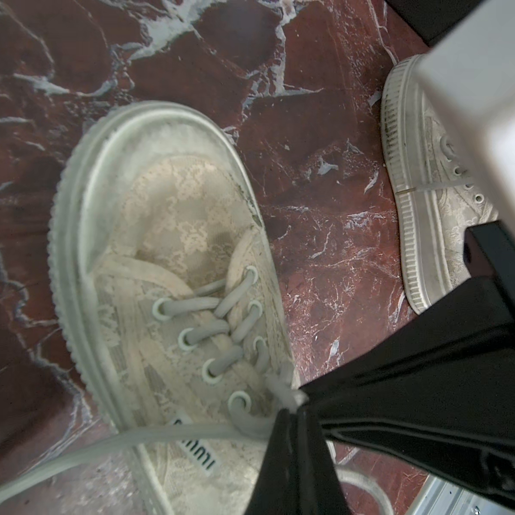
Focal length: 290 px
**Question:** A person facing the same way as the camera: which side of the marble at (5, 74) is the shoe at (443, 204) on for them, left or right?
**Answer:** Right

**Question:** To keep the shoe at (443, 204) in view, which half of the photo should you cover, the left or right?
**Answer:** Left

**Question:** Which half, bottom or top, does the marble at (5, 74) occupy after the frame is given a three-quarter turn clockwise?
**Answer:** Bottom

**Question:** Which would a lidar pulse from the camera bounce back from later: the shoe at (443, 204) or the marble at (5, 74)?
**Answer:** The shoe

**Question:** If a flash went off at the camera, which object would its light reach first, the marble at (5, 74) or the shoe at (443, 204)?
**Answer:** The marble

